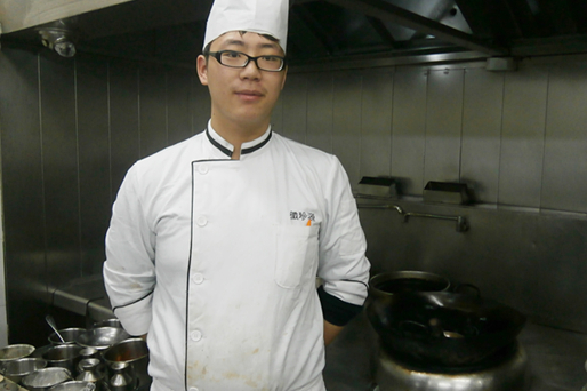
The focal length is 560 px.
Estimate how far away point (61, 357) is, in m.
1.598
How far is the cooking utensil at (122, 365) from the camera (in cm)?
162.7
